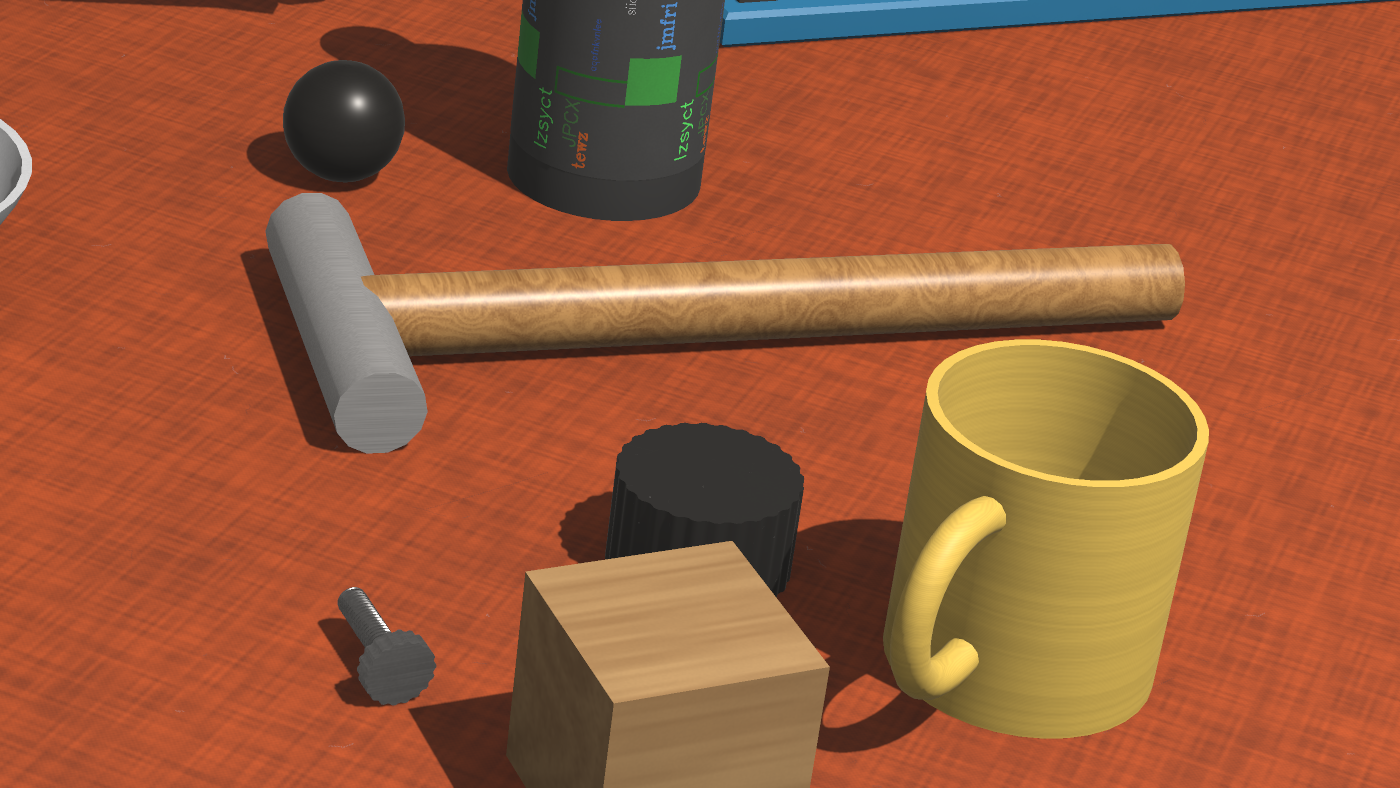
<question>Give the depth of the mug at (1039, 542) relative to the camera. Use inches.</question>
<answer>around 31.2 inches</answer>
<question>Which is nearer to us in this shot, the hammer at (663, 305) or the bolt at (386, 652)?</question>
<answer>the bolt</answer>
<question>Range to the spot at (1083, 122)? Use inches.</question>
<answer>around 45.5 inches</answer>
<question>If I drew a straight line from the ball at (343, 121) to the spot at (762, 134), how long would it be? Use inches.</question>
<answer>around 6.5 inches</answer>
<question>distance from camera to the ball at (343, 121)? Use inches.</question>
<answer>around 40.2 inches</answer>
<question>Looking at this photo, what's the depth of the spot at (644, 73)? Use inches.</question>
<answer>around 40.2 inches</answer>
